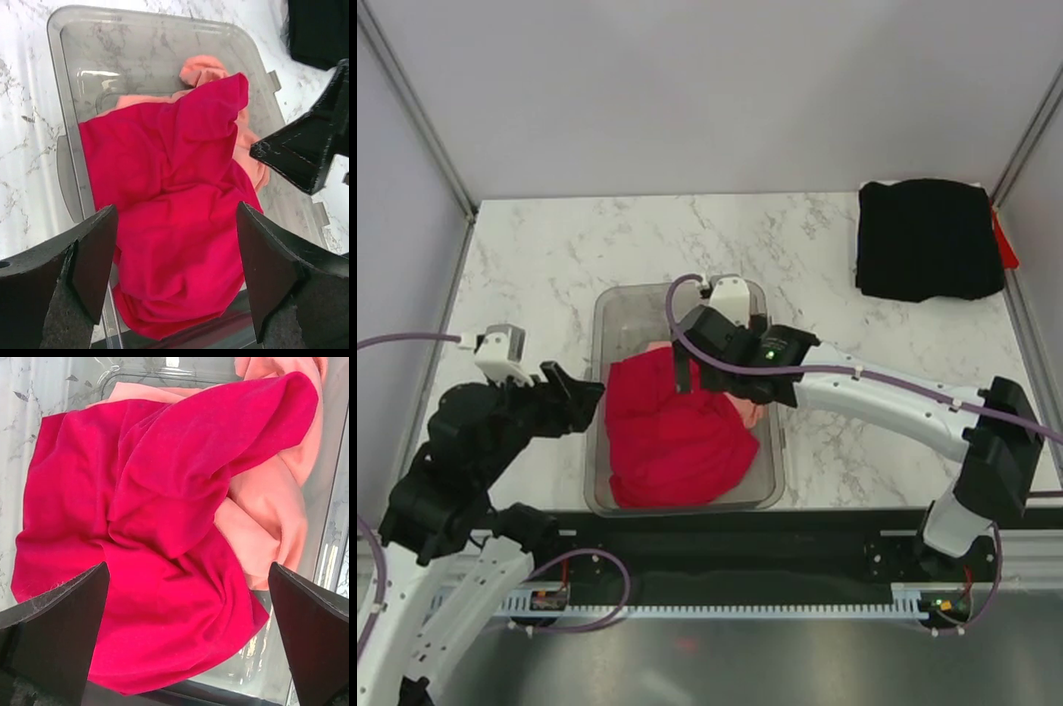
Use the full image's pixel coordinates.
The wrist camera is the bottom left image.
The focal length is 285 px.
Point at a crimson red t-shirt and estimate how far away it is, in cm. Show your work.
Pixel: (142, 546)
Endpoints: (114, 689), (181, 401)
Size in pixels = sqrt((181 - 114)^2 + (689 - 401)^2) = 296 px
Actual size ≈ 27.2 cm
Depth = focal length * actual size / size in pixels = 285 * 27.2 / 296 = 26.2 cm
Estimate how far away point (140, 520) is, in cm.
25.3
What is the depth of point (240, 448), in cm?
19.8
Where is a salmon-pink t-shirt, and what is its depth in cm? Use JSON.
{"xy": [272, 517], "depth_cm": 23.2}
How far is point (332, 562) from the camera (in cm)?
29.1
